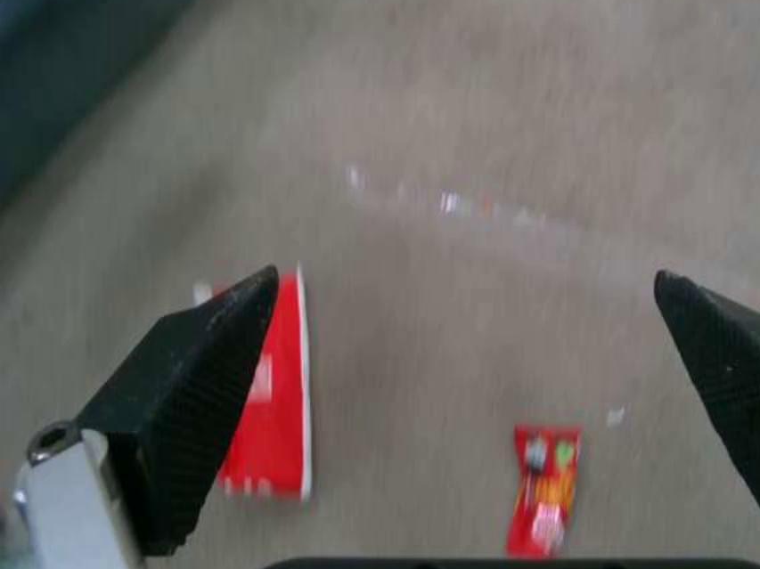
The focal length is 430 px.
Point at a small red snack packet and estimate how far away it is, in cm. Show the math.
Location: (544, 503)
Opposite edges: (518, 490), (575, 494)
Span in pixels = sqrt((575 - 518)^2 + (494 - 490)^2) = 57 px
Actual span: about 4.0 cm
Depth = focal length * actual span / span in pixels = 430 * 4.0 / 57 = 30.2 cm
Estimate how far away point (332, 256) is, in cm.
42.7
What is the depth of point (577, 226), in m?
0.414
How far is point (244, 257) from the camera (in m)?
0.441
